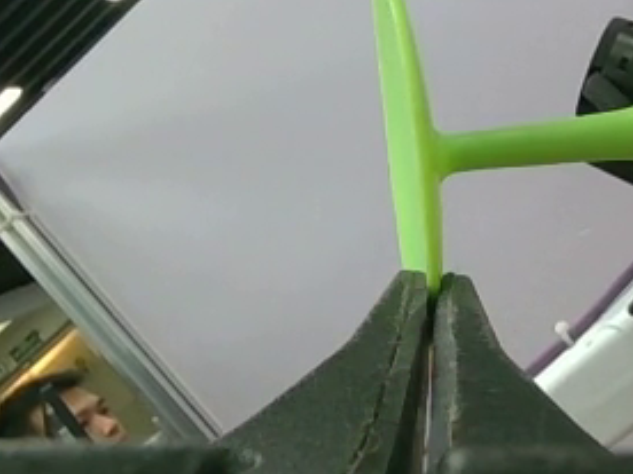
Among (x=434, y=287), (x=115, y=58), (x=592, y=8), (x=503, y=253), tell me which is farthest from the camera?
(x=115, y=58)

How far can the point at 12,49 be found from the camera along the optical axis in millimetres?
3420

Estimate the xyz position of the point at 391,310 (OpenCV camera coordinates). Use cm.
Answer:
(1.1, 1.0, 12.6)

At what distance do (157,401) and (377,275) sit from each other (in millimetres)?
258

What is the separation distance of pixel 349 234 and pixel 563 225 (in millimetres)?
209

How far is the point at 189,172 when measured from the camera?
0.917m

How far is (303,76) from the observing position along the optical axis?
0.872m

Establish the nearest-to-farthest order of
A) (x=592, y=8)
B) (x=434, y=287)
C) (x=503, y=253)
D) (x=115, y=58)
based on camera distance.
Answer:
(x=434, y=287) → (x=592, y=8) → (x=503, y=253) → (x=115, y=58)

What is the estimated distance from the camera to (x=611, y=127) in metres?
0.157

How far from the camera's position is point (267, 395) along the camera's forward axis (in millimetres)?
940

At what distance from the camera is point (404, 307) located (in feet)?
0.410

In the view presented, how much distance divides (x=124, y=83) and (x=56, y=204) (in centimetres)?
14.5

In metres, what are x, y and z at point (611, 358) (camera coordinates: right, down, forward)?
(0.151, 0.063, 0.446)

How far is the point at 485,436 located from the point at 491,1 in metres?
0.786

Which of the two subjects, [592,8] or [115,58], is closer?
[592,8]

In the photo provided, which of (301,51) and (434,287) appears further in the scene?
(301,51)

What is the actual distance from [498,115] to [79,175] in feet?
1.398

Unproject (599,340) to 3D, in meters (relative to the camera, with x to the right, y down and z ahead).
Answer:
(0.147, 0.054, 0.451)

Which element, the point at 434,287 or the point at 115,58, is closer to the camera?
the point at 434,287

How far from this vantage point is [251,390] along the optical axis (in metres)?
0.943

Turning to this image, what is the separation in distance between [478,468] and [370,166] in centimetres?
84.2

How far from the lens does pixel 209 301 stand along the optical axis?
937mm

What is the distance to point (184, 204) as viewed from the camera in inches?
36.40
